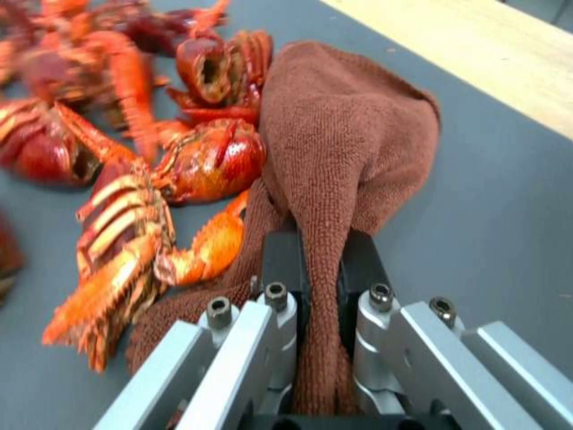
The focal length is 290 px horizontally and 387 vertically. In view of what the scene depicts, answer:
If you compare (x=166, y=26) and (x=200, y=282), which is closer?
(x=200, y=282)

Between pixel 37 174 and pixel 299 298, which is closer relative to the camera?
pixel 299 298

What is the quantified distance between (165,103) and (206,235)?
3.55 inches

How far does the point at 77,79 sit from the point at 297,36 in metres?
0.179

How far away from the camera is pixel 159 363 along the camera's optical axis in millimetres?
69

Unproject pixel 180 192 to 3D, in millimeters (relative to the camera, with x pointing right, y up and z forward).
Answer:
(-52, 10, 141)

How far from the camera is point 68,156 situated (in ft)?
0.446

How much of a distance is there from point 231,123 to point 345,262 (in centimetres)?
8.5

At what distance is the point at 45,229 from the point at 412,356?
15.1 centimetres

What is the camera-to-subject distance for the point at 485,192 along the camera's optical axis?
190mm

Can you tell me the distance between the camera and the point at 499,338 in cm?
7.2

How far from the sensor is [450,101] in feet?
0.810

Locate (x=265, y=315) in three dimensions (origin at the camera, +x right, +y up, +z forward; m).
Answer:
(-0.006, -0.019, 0.076)

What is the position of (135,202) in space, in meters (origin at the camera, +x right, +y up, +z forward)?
(-0.064, 0.005, 0.122)

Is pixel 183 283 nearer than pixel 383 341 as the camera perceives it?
No

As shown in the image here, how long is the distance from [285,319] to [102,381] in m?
0.071

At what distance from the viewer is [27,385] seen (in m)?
0.099

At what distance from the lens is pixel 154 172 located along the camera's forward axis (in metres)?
0.139

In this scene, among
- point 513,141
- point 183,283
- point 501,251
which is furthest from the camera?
point 513,141

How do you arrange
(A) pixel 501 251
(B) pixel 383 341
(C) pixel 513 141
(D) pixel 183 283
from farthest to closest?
(C) pixel 513 141
(A) pixel 501 251
(D) pixel 183 283
(B) pixel 383 341

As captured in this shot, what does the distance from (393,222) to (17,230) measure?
181mm

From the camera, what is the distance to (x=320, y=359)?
92 millimetres

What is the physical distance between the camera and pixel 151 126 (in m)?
0.158
